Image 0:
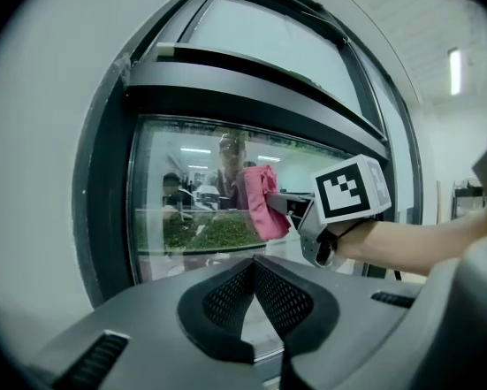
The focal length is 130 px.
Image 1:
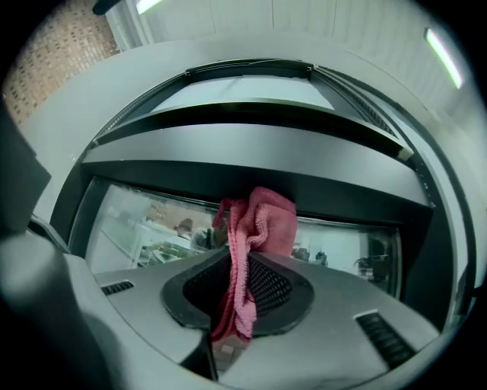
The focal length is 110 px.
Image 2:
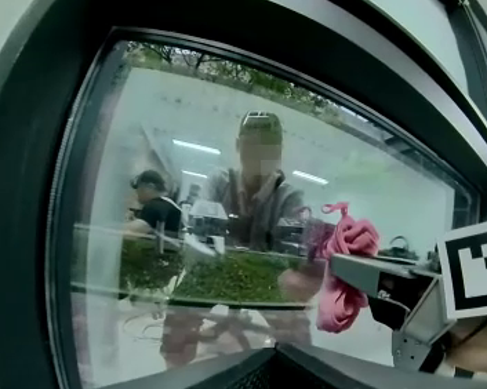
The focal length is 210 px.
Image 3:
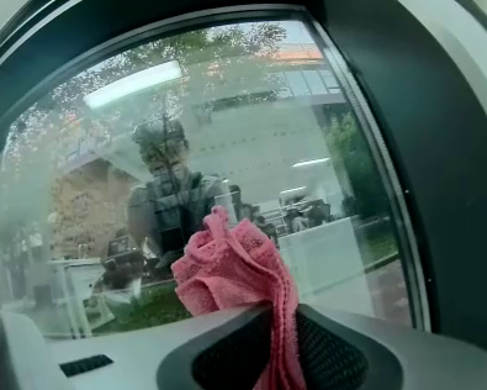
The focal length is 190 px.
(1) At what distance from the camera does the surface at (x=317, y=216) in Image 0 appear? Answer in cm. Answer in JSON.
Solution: {"answer_cm": 15.3}
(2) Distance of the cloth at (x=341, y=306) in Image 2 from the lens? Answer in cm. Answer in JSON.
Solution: {"answer_cm": 18.7}
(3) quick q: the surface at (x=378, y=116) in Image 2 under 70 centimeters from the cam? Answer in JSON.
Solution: {"answer": true}
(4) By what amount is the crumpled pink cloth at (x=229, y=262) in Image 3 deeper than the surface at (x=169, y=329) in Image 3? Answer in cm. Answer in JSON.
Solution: {"answer_cm": 3.8}
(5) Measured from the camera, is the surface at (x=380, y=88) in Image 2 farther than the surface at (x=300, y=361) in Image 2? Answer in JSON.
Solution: {"answer": true}
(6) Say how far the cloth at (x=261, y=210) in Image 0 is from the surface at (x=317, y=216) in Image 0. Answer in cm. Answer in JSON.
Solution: {"answer_cm": 11.8}
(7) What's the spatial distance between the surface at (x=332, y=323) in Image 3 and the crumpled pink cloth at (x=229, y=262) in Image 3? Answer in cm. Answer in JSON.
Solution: {"answer_cm": 6.7}
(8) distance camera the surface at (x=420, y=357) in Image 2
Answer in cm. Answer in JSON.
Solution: {"answer_cm": 10.0}
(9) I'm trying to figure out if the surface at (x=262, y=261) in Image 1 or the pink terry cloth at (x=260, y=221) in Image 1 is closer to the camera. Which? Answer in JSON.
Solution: {"answer": "surface at (x=262, y=261) in Image 1"}
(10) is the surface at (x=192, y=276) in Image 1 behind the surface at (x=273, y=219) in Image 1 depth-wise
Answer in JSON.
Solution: {"answer": false}
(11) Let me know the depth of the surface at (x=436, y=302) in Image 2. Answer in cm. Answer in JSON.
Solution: {"answer_cm": 9.8}
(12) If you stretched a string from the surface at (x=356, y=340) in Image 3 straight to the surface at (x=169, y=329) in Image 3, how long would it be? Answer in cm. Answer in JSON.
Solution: {"answer_cm": 7.9}
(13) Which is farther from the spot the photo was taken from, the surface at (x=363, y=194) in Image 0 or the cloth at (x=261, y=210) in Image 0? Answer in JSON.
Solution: {"answer": "cloth at (x=261, y=210) in Image 0"}
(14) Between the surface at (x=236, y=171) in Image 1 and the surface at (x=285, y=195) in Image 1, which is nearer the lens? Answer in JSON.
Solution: {"answer": "surface at (x=236, y=171) in Image 1"}
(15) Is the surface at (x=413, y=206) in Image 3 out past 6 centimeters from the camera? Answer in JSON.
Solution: {"answer": true}
